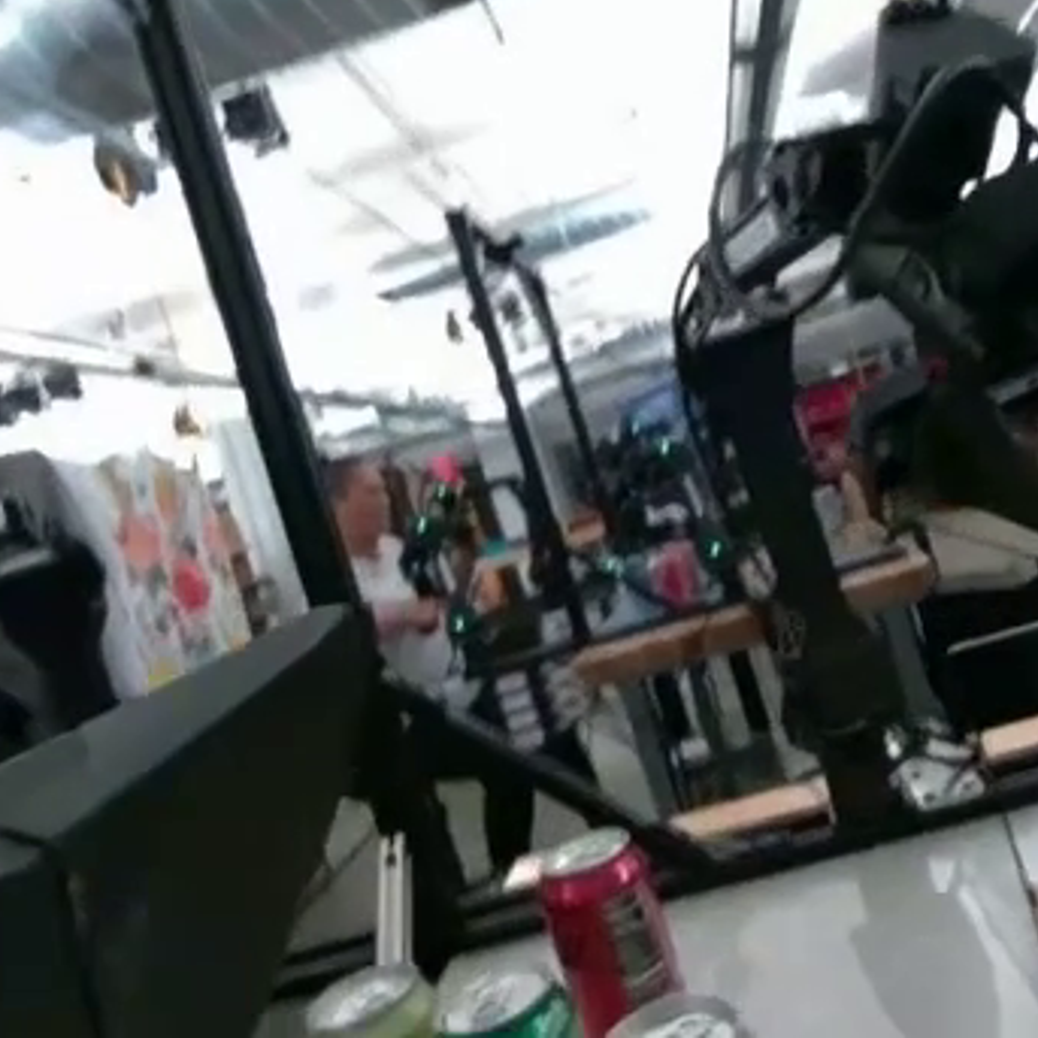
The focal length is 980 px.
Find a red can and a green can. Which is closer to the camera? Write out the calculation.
Red can: pixel (594, 876), depth ≈ 56.0 cm
Green can: pixel (522, 988), depth ≈ 42.0 cm
Depths: 42.0 < 56.0
Closer: green can
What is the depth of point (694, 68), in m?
4.28
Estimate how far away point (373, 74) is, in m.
3.91
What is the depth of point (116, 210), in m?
4.05
